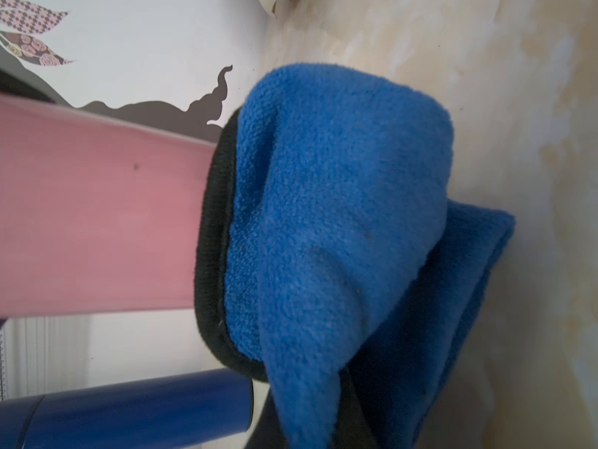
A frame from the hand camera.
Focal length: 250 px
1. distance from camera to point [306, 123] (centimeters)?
About 6.5cm.
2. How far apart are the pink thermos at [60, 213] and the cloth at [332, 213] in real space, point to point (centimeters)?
About 7.9cm.
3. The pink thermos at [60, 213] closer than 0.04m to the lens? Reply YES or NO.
NO.
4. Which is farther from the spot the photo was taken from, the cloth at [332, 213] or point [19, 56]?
Point [19, 56].
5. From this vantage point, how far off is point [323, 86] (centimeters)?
About 6.5cm.
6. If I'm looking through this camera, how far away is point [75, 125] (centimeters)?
About 7.9cm.
